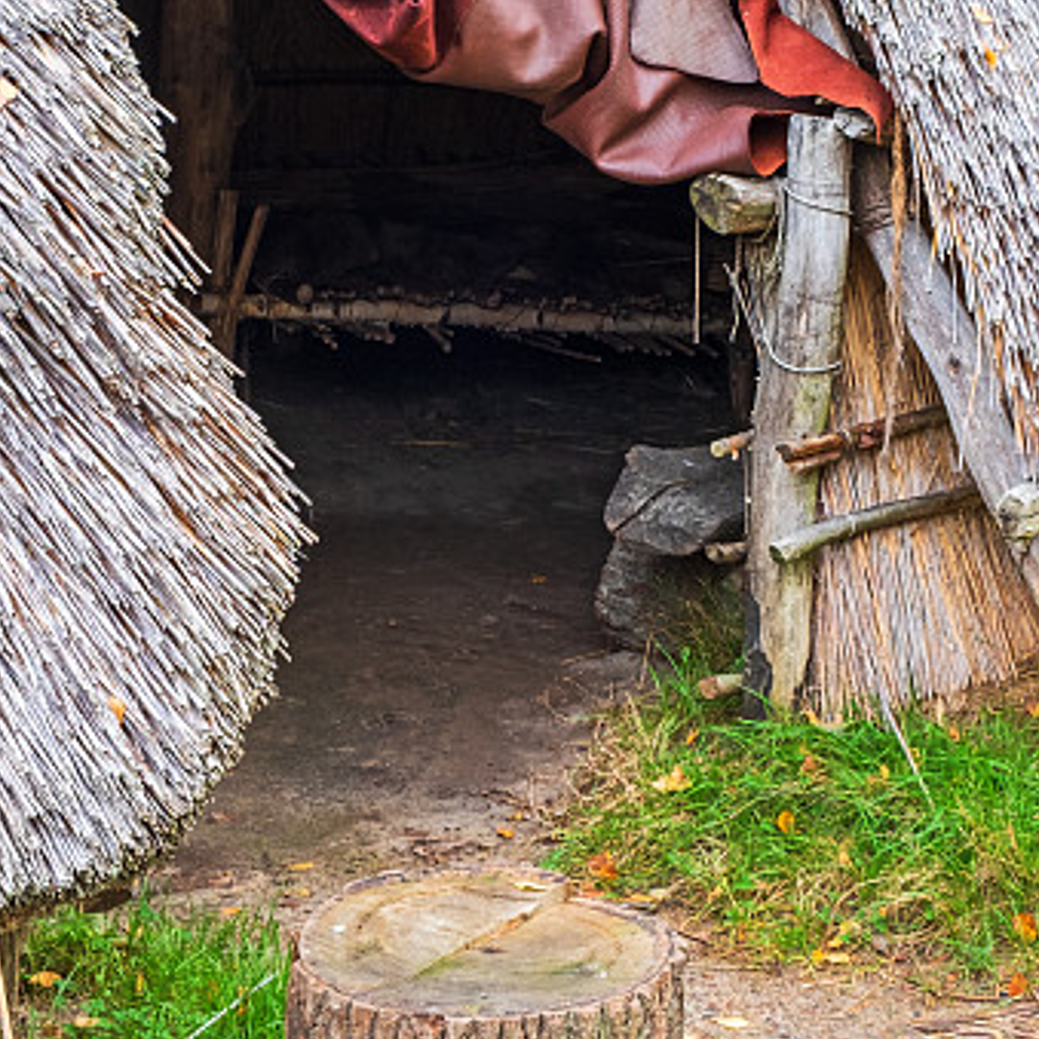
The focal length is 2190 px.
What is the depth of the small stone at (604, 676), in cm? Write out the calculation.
Edge pixels: (558, 684), (651, 672)
Real size ≈ 25.4 cm
Apparent size = √((651 − 558)² + (684 − 672)²) = 94 px
Depth = focal length × real size / apparent size = 2190 × 25.4 / 94 = 591.8 cm
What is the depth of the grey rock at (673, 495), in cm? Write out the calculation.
Edge pixels: (605, 506), (744, 505)
Real size ≈ 36.8 cm
Apparent size = √((744 − 605)² + (506 − 505)²) = 139 px
Depth = focal length × real size / apparent size = 2190 × 36.8 / 139 = 579.8 cm
